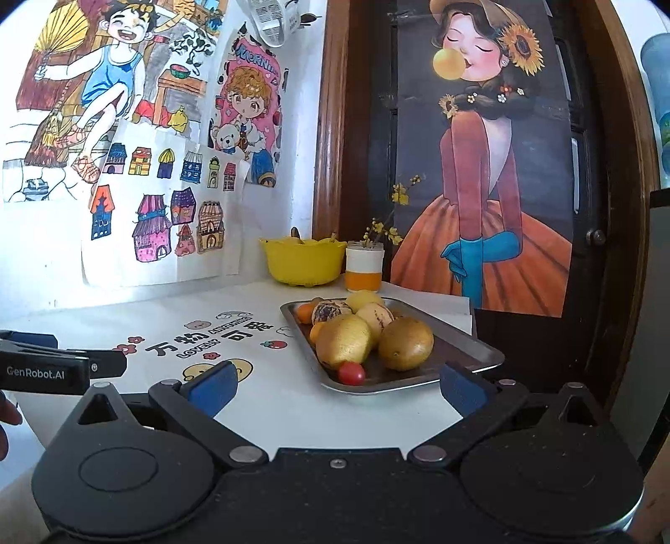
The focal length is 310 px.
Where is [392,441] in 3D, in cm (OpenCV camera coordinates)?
(3.6, 10.3, 19.1)

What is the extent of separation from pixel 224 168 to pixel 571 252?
99.1 cm

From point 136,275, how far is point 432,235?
80.7cm

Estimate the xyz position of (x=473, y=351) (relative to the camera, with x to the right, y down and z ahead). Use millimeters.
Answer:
(153, 72, 326)

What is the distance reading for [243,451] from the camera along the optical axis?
5.6cm

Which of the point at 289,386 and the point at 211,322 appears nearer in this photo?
the point at 289,386

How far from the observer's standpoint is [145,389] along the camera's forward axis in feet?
0.721

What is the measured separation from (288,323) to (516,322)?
79.3 centimetres

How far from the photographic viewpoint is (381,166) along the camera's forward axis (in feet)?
3.114

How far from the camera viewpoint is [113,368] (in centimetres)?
16.0

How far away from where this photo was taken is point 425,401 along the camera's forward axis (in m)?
0.241

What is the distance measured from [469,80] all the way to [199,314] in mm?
1024

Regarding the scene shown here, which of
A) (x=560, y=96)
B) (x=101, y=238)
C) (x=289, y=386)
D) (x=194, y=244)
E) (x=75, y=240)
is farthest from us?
(x=560, y=96)

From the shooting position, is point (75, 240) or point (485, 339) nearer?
point (75, 240)

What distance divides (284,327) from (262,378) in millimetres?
147

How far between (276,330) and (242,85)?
54.7 centimetres

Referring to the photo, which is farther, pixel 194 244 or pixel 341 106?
pixel 341 106

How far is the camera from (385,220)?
975mm

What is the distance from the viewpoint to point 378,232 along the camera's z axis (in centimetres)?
62.6

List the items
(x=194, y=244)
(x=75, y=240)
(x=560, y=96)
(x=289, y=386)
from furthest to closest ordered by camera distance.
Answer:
1. (x=560, y=96)
2. (x=194, y=244)
3. (x=75, y=240)
4. (x=289, y=386)

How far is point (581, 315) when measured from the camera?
2.590 ft

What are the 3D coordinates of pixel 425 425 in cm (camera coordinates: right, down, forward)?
(6.4, 10.1, 20.8)

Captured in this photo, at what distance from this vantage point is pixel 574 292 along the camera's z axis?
790 millimetres
